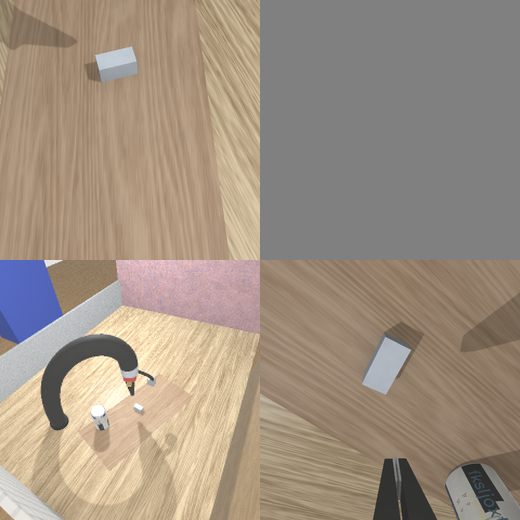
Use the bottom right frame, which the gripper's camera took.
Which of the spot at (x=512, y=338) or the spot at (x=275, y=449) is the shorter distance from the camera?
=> spot at (x=512, y=338)
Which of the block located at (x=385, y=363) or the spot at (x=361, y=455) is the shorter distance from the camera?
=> block located at (x=385, y=363)
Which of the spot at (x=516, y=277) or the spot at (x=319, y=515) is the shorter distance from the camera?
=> spot at (x=516, y=277)
